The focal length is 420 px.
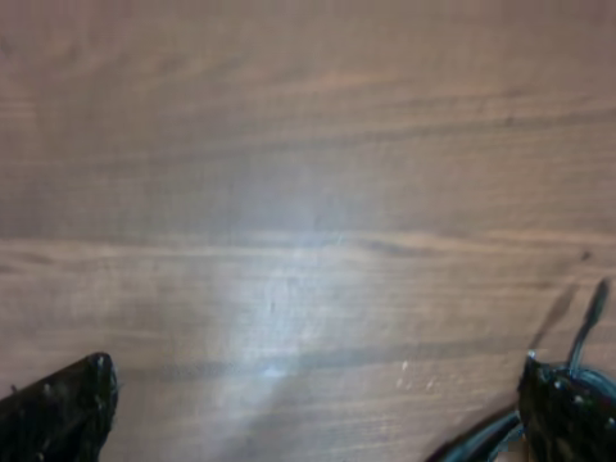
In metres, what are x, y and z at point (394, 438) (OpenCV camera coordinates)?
(0.051, 0.121, 0.240)

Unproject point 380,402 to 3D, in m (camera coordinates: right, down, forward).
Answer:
(0.043, 0.101, 0.244)

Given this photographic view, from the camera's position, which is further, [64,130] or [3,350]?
[64,130]

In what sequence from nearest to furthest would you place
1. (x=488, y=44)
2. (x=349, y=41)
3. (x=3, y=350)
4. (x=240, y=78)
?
(x=3, y=350), (x=240, y=78), (x=349, y=41), (x=488, y=44)

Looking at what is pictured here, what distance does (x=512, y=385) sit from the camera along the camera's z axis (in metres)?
0.27

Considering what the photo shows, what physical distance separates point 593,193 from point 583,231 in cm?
3.8

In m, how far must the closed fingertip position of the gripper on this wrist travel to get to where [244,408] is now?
0.15

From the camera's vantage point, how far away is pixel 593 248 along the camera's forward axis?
1.013ft

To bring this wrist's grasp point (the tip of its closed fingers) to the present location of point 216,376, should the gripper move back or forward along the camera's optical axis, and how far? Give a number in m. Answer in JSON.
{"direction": "forward", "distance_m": 0.133}

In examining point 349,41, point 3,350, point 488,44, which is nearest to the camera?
point 3,350

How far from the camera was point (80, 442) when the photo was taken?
0.09 meters

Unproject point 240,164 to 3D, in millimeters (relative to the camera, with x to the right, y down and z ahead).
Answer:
(-42, -41, 264)

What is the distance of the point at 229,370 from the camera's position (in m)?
0.23

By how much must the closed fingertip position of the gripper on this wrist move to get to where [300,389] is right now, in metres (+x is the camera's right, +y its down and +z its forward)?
(-0.007, 0.056, 0.141)

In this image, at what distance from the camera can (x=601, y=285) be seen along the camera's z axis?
11.88 inches

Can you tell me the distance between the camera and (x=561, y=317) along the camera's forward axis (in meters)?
0.29

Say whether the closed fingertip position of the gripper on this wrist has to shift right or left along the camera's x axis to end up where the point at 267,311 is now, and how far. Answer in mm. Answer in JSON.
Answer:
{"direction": "left", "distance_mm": 26}

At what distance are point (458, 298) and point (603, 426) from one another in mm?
213

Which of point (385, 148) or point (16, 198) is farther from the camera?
point (385, 148)

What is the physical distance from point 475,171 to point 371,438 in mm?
196

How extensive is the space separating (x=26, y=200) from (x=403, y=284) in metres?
0.22

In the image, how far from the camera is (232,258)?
9.74 inches

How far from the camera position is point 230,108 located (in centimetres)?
27.2

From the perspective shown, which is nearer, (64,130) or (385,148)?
(64,130)

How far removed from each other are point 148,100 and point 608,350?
0.36m

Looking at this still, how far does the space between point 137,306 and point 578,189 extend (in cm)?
32.9

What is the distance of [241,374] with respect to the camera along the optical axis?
232mm
